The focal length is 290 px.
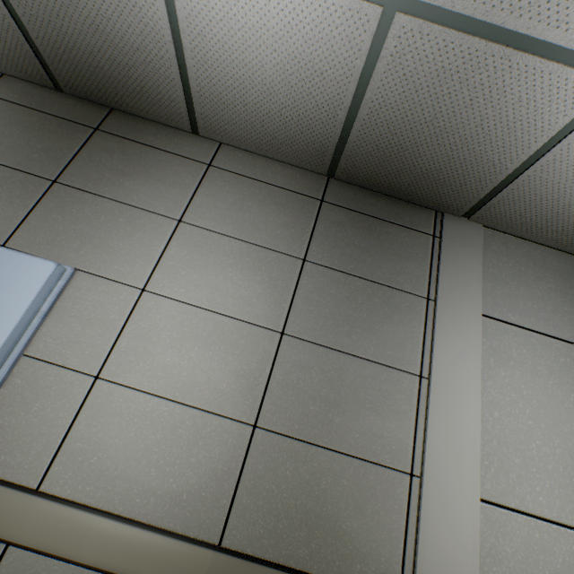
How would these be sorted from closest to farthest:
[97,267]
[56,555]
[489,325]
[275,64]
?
1. [56,555]
2. [275,64]
3. [97,267]
4. [489,325]

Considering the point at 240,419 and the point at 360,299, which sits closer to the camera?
the point at 240,419

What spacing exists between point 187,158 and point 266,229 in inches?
30.2

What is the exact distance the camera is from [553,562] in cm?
137

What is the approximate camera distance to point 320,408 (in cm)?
149

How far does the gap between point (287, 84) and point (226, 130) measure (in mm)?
562

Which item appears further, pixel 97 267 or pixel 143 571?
pixel 97 267

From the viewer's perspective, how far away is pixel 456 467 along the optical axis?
4.73 feet

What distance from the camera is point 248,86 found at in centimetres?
163

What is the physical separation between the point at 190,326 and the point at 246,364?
0.37 m

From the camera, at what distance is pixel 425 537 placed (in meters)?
1.32

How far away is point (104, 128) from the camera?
6.52 feet

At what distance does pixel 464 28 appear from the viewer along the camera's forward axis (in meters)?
1.17

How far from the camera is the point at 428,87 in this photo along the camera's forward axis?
139cm

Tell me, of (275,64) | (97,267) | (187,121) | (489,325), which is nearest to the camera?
(275,64)

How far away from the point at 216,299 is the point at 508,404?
1.76 meters

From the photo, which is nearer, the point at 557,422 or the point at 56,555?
the point at 56,555

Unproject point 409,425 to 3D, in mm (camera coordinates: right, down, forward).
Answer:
(644, 729, 1511)

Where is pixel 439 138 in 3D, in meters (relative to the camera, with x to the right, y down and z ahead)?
(0.84, -0.82, 1.59)

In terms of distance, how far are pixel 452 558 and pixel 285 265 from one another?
5.33ft

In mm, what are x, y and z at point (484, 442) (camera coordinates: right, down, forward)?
(1056, 831, 1532)

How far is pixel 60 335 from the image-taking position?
4.80 feet

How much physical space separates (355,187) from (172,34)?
1.37 m
